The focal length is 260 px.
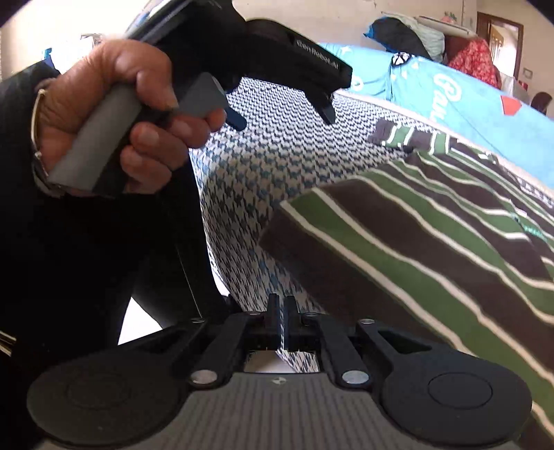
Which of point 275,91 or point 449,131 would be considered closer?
point 449,131

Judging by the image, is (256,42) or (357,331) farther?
(256,42)

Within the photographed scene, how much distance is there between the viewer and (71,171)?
0.10 meters

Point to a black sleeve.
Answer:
(21, 104)

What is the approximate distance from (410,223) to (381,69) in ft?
2.06

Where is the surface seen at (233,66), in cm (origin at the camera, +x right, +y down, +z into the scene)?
(-3.0, -11.6, 14.3)

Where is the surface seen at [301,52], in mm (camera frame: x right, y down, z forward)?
(14, -114, 126)

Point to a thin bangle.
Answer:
[35, 114]

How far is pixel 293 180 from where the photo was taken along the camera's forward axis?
0.29 meters

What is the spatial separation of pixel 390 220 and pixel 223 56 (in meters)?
0.19

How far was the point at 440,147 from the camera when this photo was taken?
1.266 ft

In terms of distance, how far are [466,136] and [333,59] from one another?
0.55 meters

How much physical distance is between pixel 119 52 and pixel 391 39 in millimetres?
1799

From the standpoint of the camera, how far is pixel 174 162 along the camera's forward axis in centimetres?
14.5

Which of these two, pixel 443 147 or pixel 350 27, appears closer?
pixel 443 147

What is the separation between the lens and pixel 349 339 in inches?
3.17

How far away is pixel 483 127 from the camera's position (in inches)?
16.71

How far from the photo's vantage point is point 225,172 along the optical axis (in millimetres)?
328

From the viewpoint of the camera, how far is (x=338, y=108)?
550mm
